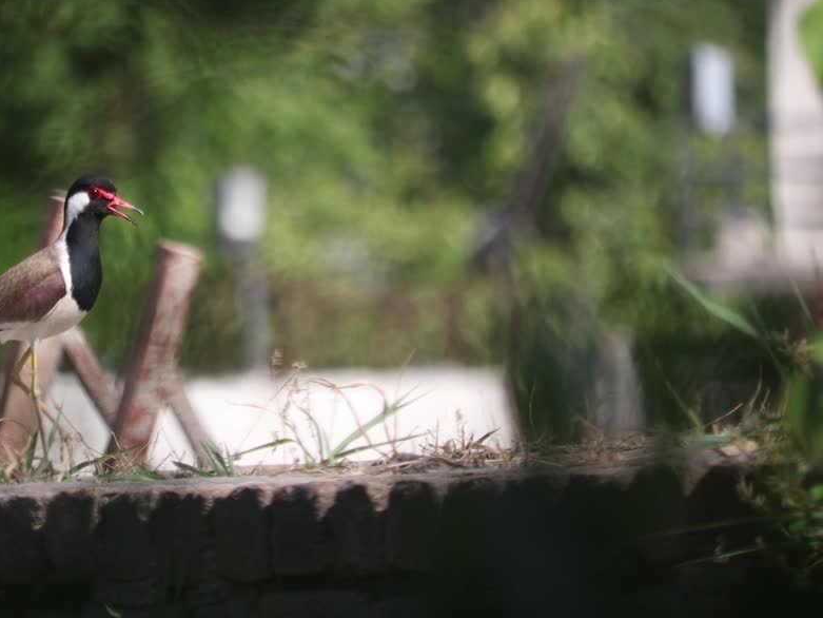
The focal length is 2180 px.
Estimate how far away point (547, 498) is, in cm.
150.4
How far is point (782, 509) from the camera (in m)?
1.667
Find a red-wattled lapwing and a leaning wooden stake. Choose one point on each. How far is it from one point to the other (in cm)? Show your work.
Red-wattled lapwing: at (38, 283), depth ≈ 287.8 cm
Leaning wooden stake: at (161, 356), depth ≈ 297.8 cm
Offset in the image plane ≈ 19.2 cm
Depth offset = 297.8 - 287.8 = 10.0 cm
Straight-line distance = √(offset in the image plane² + depth offset²) = √(19.2² + 10.0²) = 21.6 cm
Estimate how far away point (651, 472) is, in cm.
151.7
